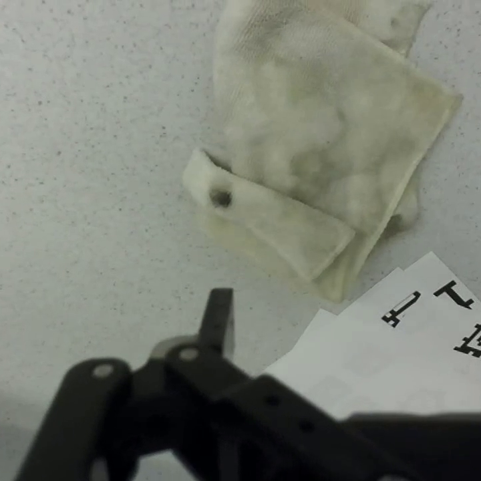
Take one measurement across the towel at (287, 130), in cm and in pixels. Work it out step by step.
Actual size ≈ 14.1 cm
Opposite edges: (215, 114), (419, 161)
Size in pixels = √((419 - 215)² + (161 - 114)²) = 209 px
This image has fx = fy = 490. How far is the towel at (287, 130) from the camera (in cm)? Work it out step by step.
Depth = focal length · actual size / size in pixels = 490 · 14.1 / 209 = 33.1 cm
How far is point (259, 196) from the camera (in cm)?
34.3
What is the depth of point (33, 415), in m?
0.479
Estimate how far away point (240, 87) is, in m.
0.305
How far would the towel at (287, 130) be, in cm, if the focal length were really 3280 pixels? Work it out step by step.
Depth = focal length · actual size / size in pixels = 3280 · 14.1 / 209 = 221.3 cm
